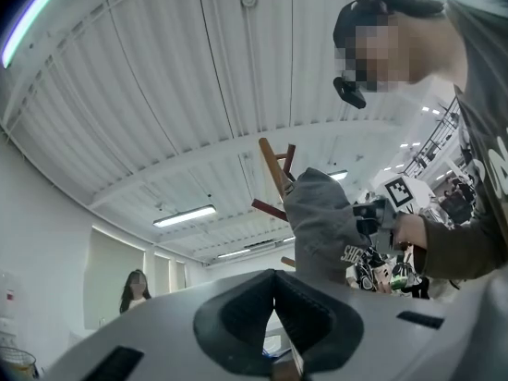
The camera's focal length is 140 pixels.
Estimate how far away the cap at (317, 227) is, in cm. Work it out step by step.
Actual size ≈ 8.9 cm
Opposite edges: (293, 232), (356, 220)
Apparent size = √((356 − 293)² + (232 − 220)²) = 64 px
Distance = focal length × actual size / apparent size = 140 × 8.9 / 64 = 19.5 cm
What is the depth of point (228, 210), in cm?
285.9
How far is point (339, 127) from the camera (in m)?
1.666
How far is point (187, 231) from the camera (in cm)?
295.3
